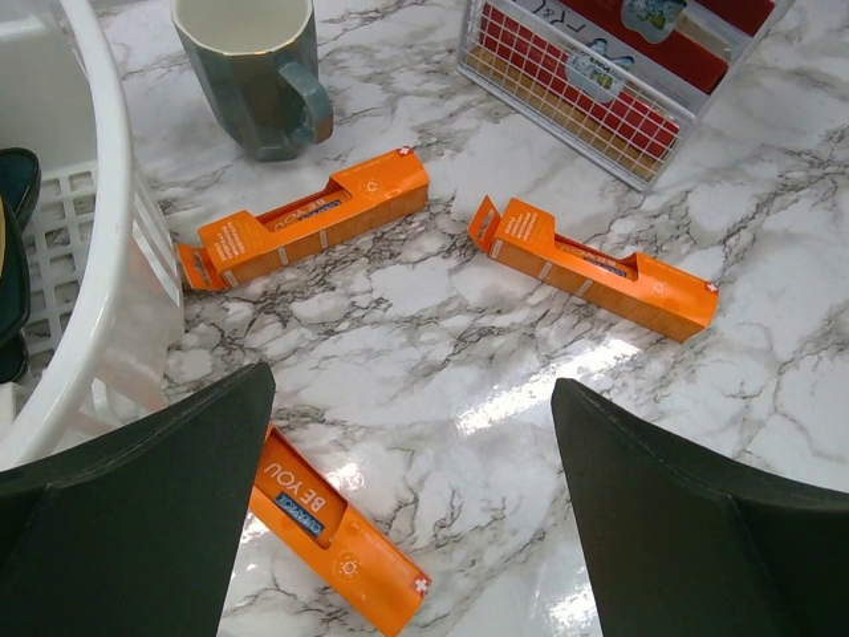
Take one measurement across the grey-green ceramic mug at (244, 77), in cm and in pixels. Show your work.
Physical size ≈ 7.6 cm
Endpoints: (201, 85), (317, 64)
Size in the image = √((317 - 201)² + (85 - 64)²) = 118 px
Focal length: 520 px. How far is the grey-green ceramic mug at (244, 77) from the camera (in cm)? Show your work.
Depth = focal length · physical size / size in the image = 520 · 7.6 / 118 = 33.5 cm
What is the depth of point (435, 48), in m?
0.465
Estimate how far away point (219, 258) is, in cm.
33.5
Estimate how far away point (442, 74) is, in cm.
45.3
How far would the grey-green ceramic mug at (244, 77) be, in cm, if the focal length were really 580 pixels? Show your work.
Depth = focal length · physical size / size in the image = 580 · 7.6 / 118 = 37.4 cm
